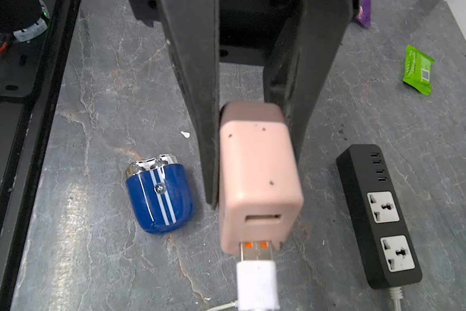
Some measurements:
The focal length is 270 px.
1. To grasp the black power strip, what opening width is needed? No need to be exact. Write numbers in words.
Six centimetres.
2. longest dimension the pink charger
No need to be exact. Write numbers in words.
Five centimetres.
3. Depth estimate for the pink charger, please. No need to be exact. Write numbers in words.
Eight centimetres.
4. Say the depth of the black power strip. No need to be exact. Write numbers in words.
Twenty-nine centimetres.
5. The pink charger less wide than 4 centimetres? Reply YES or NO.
YES.
